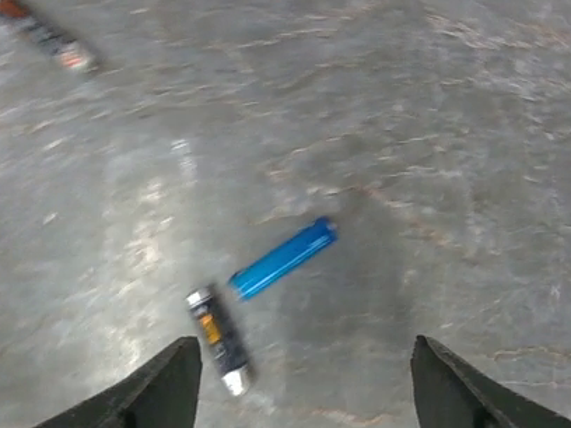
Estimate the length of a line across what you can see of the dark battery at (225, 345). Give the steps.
Real size ≈ 4.1 cm
Opposite edges: (199, 290), (246, 388)
Apparent size = √((246 - 199)² + (388 - 290)²) = 109 px
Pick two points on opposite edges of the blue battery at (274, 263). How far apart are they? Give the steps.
Real size ≈ 4.4 cm
Opposite edges: (235, 290), (334, 225)
Apparent size = √((334 - 235)² + (290 - 225)²) = 118 px
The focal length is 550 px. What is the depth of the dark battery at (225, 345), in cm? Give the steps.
Distance = focal length × real size / apparent size = 550 × 4.1 / 109 = 20.7 cm
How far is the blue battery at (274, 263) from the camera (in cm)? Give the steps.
Distance = focal length × real size / apparent size = 550 × 4.4 / 118 = 20.5 cm
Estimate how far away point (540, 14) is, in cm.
19.5
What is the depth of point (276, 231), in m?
0.207
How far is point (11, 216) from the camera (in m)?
0.208
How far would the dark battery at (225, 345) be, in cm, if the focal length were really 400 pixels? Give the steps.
Distance = focal length × real size / apparent size = 400 × 4.1 / 109 = 15.0 cm
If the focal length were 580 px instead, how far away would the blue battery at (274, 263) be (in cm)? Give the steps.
Distance = focal length × real size / apparent size = 580 × 4.4 / 118 = 21.6 cm
